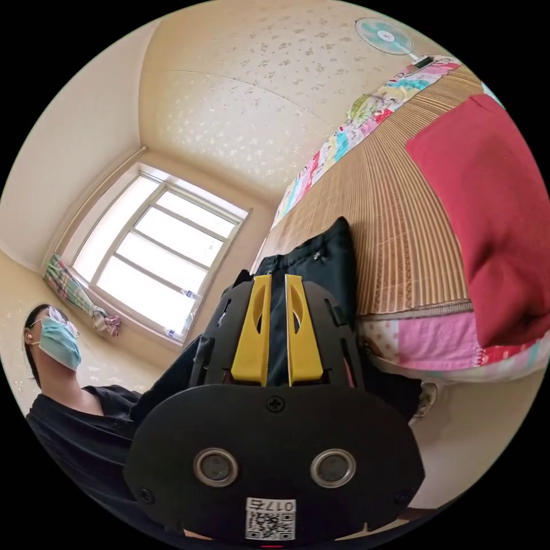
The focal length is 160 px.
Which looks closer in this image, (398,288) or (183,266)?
(398,288)

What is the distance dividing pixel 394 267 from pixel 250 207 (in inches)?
91.63

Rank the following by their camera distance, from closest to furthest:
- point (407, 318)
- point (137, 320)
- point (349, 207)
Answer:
point (407, 318) < point (349, 207) < point (137, 320)

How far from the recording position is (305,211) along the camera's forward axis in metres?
0.869

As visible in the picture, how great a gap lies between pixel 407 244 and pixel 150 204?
2.866 metres

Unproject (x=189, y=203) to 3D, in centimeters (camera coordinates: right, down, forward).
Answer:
(-133.4, -120.7, 213.1)

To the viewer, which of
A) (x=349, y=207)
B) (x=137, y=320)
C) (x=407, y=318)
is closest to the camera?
(x=407, y=318)

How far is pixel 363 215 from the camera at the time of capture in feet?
1.206

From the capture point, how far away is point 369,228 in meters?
0.327

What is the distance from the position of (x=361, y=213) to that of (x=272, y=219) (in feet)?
6.700

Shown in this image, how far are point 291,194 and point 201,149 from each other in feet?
5.103

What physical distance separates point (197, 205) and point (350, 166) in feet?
7.629

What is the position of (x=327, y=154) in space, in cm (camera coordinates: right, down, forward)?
(43.3, -102.9, 102.5)

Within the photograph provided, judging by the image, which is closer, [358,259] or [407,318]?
[407,318]

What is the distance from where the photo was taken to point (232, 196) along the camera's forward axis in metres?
2.152

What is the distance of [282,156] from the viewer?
62.04 inches

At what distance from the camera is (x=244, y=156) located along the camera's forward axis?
168.3cm

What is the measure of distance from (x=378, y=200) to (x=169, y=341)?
2.026 meters

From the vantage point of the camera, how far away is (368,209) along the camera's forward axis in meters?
0.355

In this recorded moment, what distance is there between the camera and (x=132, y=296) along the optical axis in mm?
1526

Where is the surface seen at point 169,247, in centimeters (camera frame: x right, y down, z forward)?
(-140.8, -45.1, 184.6)

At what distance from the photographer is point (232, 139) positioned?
1.491 metres

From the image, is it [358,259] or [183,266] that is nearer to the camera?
[358,259]
